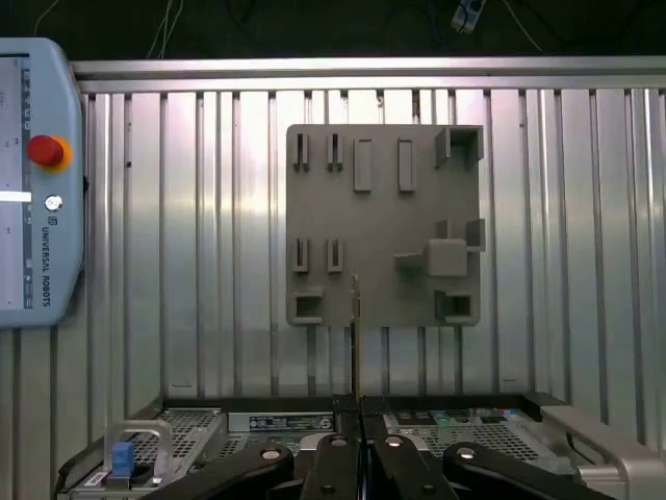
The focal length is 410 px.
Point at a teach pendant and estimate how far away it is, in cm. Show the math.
Location: (35, 188)
Endpoints: (42, 39), (42, 326)
Size in pixels = 326 - 39 = 287 px
Real size: about 29.4 cm
Depth = focal length * real size / size in pixels = 410 * 29.4 / 287 = 42.0 cm
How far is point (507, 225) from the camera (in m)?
0.45
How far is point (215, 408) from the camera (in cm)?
43.0
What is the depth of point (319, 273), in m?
0.44
